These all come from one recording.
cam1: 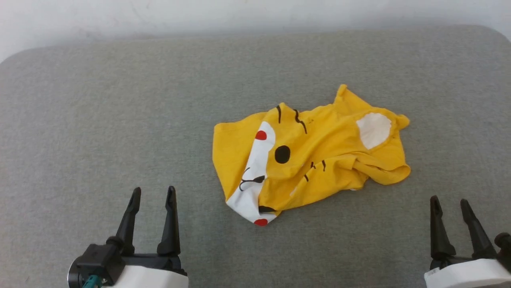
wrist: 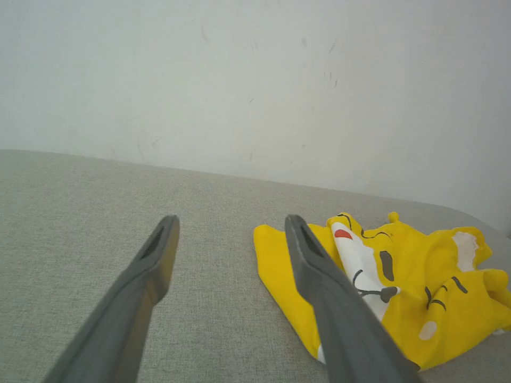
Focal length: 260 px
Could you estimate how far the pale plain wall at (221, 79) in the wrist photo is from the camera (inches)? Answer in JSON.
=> {"result_in": 21.7}
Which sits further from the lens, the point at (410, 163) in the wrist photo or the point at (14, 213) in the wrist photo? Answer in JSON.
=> {"result": "point at (410, 163) in the wrist photo"}
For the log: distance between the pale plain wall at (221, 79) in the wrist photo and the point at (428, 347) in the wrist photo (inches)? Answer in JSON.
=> {"result_in": 21.2}
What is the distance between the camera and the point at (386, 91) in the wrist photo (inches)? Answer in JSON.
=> {"result_in": 24.5}
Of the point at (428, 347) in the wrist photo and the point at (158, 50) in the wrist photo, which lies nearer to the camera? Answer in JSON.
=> {"result": "point at (428, 347) in the wrist photo"}
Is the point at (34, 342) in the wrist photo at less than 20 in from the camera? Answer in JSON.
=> {"result": true}
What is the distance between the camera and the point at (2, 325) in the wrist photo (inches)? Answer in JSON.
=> {"result_in": 6.9}
